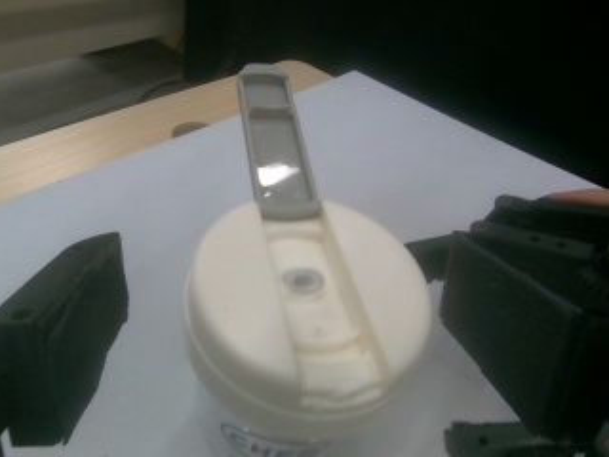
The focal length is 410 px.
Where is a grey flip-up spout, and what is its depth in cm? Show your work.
Pixel: (286, 198)
Endpoints: (249, 150), (302, 136)
Apparent span = √((302 − 249)² + (150 − 136)²) = 55 px
Physical span ≈ 2.3 cm
Depth = focal length × physical span / apparent span = 410 × 2.3 / 55 = 17.1 cm
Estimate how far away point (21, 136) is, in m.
1.459
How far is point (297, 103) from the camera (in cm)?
45.5
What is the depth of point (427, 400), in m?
0.230
